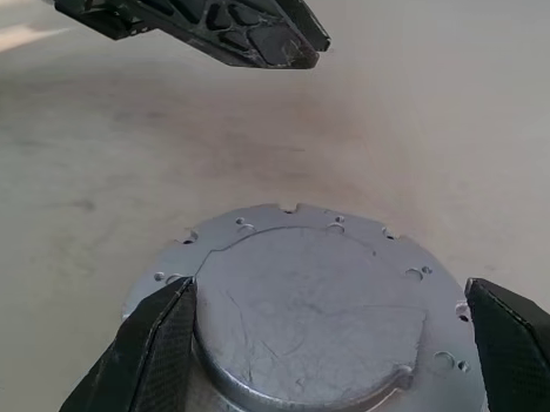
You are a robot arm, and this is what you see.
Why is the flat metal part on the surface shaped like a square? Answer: It isn't square; the metal part is round.
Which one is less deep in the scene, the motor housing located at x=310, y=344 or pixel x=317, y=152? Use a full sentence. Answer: The motor housing located at x=310, y=344 and pixel x=317, y=152 differ in depth, and the closer of them is the motor housing located at x=310, y=344.
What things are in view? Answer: A round grey metal part, black gripper fingers, a black bracket-like part and a pale surface
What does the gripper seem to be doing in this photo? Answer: It seems to be reaching down around a round metal part to grasp it.
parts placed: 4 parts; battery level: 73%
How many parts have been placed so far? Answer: 4 parts
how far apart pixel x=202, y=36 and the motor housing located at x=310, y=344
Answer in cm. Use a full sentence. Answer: A string stretched from pixel x=202, y=36 to the motor housing located at x=310, y=344 would measure 10.0cm.
